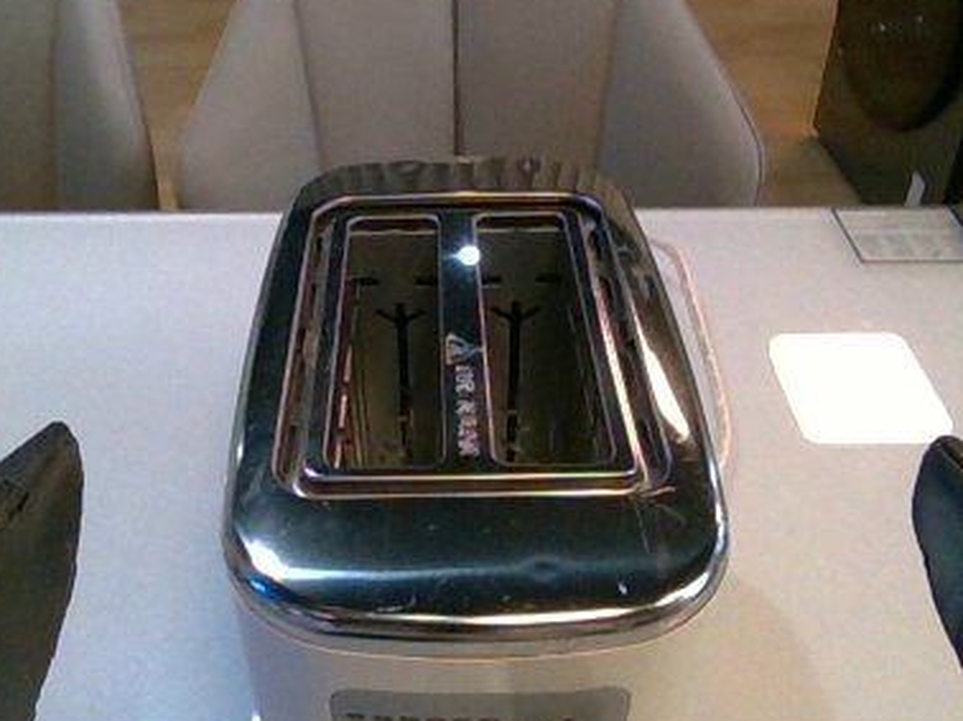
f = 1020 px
Question: My hand camera: how far up or down to the toaster seen at (480,495) from my aim?
Answer: Shift 14.3 centimeters down to line up.

